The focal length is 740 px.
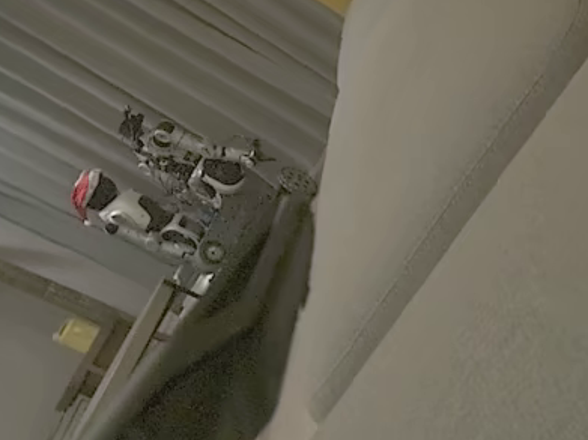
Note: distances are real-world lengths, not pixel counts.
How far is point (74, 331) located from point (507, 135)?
3.112 m

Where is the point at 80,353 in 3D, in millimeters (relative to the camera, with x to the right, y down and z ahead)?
(-948, 603, 3722)

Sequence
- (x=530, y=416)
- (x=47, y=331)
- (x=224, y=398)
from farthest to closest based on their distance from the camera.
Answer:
1. (x=47, y=331)
2. (x=530, y=416)
3. (x=224, y=398)

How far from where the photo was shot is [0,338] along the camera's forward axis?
11.971 feet

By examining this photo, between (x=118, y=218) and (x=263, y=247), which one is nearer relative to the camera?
(x=263, y=247)

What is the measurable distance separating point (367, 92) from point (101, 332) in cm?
250.6

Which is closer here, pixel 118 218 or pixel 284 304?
pixel 284 304

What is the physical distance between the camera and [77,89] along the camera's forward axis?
4115 millimetres

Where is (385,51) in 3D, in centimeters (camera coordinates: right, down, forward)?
(15.8, -29.4, 127.6)

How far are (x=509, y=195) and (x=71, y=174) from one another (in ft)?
13.433

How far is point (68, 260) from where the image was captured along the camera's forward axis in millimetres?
4345

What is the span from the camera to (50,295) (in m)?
3.799

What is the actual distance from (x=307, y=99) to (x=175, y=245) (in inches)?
39.55

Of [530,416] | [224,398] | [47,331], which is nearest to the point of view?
[224,398]

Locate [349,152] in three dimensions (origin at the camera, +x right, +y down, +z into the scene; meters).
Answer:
(0.082, -0.099, 1.096)

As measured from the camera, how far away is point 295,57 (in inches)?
153.77

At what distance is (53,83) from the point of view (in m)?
4.115

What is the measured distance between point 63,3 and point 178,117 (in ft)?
2.567

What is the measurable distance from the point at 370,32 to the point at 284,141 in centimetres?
246.3

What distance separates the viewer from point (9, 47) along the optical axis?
4.067 m

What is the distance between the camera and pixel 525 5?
705 millimetres

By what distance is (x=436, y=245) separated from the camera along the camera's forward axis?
0.690 m

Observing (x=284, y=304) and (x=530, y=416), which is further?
(x=530, y=416)
